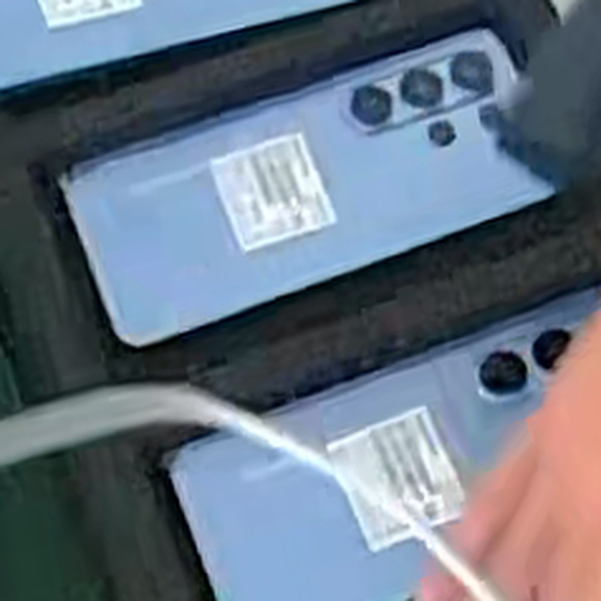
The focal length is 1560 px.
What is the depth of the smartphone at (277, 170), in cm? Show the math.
Opposite edges: (73, 228), (516, 71)
True size across the line of sight ~ 17.0 cm
Apparent size = sqrt((516 - 73)**2 + (228 - 71)**2) = 470 px
Depth = focal length * true size / apparent size = 1560 * 17.0 / 470 = 56.4 cm
